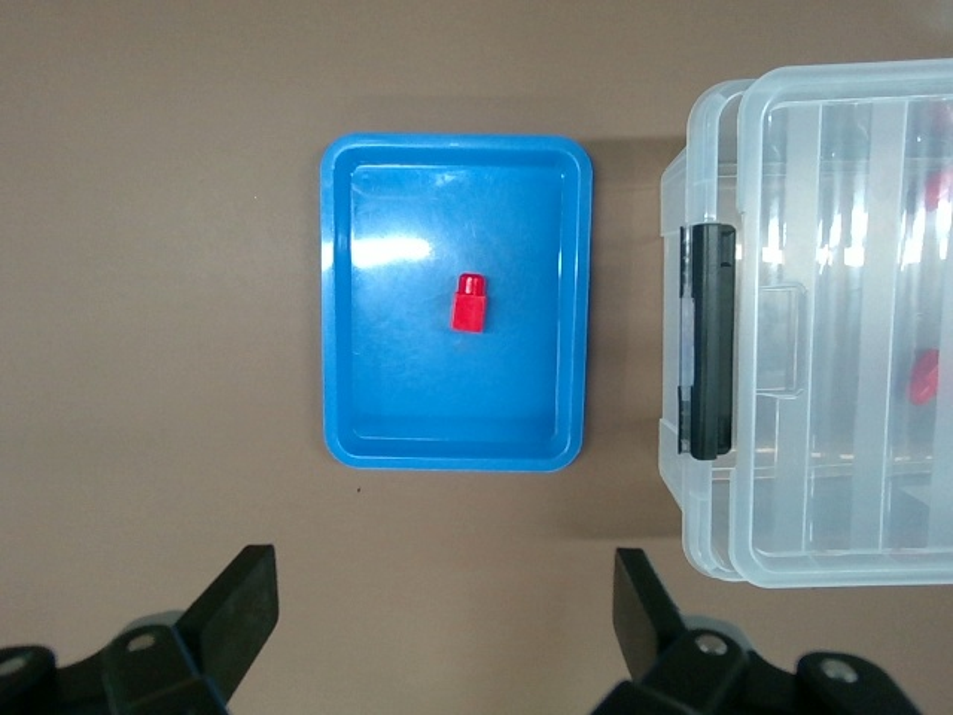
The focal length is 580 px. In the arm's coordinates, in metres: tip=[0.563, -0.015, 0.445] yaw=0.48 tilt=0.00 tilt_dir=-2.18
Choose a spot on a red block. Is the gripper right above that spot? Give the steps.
Red block: at (472, 303)
Where the gripper would land: (473, 384)
Gap right in the picture ≈ 0.001 m
Gap up in the picture ≈ 0.085 m
Picture right, in the arm's axes = (cos(yaw), sin(yaw)) = (cos(0.48), sin(0.48)) = (0.887, 0.462)
Picture up, in the arm's axes = (-sin(yaw), cos(yaw)) = (-0.462, 0.887)
Move = gap right · picture right + gap up · picture up = 0.001 · (0.887, 0.462) + 0.085 · (-0.462, 0.887) = (-0.038, 0.076) m
New position = tip + move = (0.563, -0.015) + (-0.038, 0.076) = (0.525, 0.061) m
Distance to move = √((-0.038)² + 0.076²) = 0.085 m
Lined up (within 0.02 m)? 0.085 ≥ 0.02, so no
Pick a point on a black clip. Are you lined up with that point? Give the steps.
Black clip: at (711, 343)
Where the gripper would land: (473, 384)
Gap right in the picture ≈ 0.181 m
Gap up in the picture ≈ 0.049 m
Picture right, in the arm's axes = (cos(yaw), sin(yaw)) = (cos(0.48), sin(0.48)) = (0.887, 0.462)
Picture up, in the arm's axes = (-sin(yaw), cos(yaw)) = (-0.462, 0.887)
Move = gap right · picture right + gap up · picture up = 0.181 · (0.887, 0.462) + 0.049 · (-0.462, 0.887) = (0.138, 0.127) m
New position = tip + move = (0.563, -0.015) + (0.138, 0.127) = (0.701, 0.112) m
Distance to move = √(0.138² + 0.127²) = 0.188 m
Lined up (within 0.02 m)? 0.188 ≥ 0.02, so no
